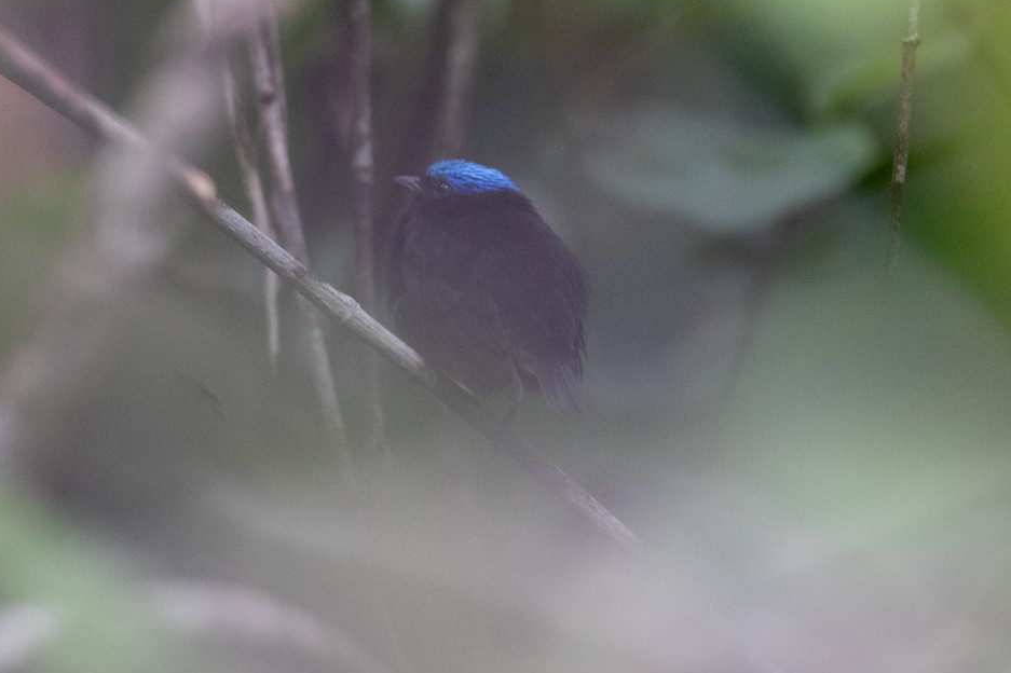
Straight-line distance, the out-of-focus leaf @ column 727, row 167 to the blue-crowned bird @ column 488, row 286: 85 mm.
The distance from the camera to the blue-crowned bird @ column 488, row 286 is 502 mm.
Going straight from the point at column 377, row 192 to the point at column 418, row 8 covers 61 mm.
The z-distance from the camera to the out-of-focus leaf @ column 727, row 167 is 478 mm.
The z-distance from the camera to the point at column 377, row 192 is 498 mm.
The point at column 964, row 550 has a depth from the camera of 461 mm.
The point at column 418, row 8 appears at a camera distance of 501 mm.
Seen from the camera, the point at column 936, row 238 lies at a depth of 460 mm.
